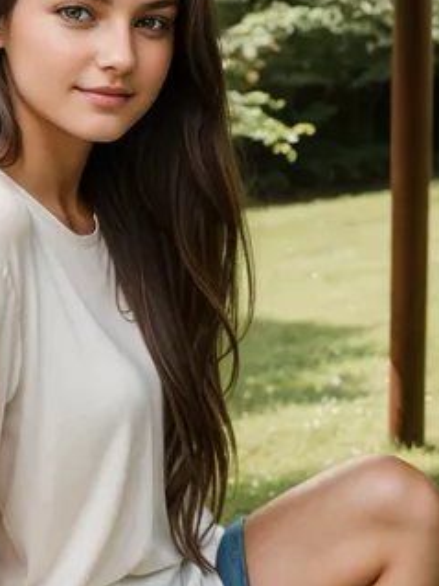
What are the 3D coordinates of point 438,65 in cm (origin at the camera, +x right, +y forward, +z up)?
(218, 1599, 227)

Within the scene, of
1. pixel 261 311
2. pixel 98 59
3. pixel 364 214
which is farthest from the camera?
pixel 364 214

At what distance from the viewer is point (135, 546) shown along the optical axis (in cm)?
215

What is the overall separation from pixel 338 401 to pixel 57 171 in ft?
19.8

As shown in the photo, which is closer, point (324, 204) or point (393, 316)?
point (393, 316)

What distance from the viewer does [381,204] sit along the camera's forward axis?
14.6 m

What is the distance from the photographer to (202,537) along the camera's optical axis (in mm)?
2398

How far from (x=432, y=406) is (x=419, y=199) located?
194cm

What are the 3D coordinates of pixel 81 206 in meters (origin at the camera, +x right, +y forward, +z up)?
(-0.20, 2.34, 0.13)

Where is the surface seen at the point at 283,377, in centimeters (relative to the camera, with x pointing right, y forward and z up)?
(35, 882, -46)

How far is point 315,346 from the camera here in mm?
9807

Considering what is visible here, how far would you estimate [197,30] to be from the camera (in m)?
2.24

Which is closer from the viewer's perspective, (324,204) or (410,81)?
(410,81)

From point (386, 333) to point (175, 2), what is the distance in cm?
817

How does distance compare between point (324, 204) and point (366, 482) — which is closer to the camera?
point (366, 482)

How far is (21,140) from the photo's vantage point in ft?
7.13

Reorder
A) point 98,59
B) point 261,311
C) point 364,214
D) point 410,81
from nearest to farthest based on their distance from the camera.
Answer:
point 98,59, point 410,81, point 261,311, point 364,214

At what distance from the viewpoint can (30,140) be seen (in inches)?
85.7

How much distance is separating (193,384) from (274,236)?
1148 cm

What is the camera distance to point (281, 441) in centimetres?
723

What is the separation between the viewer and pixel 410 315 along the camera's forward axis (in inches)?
245

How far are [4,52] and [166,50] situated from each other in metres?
0.22

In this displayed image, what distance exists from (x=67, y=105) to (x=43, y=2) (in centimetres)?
14
